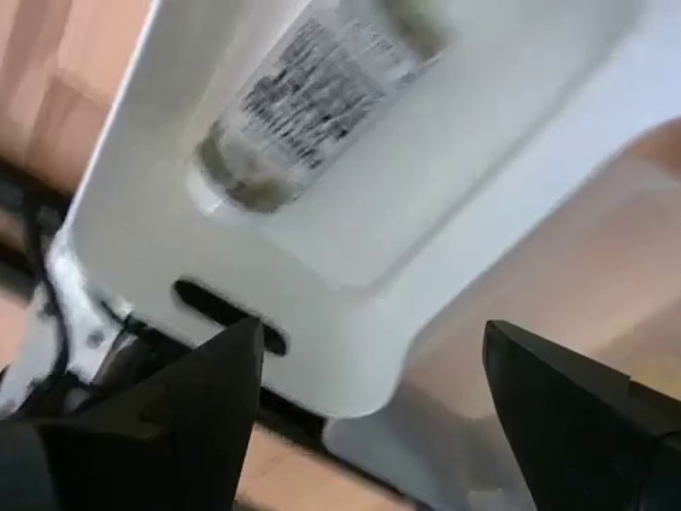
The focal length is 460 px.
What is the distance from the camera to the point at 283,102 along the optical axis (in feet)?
0.53

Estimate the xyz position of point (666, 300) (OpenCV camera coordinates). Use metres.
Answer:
(0.169, 0.023, 0.244)

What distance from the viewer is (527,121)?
199 millimetres

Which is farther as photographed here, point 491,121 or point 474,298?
point 474,298

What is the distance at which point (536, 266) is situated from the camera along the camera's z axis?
0.784 ft

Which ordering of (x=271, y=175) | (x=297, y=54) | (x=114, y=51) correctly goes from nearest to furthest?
(x=297, y=54) → (x=271, y=175) → (x=114, y=51)

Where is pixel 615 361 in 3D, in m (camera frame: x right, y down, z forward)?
(0.158, 0.061, 0.269)

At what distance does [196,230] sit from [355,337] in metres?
0.09

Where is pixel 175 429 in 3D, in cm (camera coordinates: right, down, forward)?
(-2.2, 2.3, 5.9)

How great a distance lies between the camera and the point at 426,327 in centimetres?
19.8

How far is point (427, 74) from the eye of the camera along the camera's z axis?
0.19m

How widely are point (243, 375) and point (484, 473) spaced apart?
0.24m

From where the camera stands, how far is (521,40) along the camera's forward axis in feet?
0.60

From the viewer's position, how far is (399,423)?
0.895ft

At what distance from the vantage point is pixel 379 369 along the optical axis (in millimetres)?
208

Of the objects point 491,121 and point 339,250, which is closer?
point 491,121

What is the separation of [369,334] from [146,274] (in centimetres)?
11.0

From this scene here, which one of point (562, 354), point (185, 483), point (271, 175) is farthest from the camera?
point (271, 175)

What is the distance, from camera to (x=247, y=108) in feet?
0.53

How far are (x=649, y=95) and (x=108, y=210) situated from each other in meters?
0.22

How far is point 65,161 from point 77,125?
0.074ft

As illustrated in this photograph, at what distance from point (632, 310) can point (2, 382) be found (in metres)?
0.40

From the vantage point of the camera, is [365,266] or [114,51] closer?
[114,51]
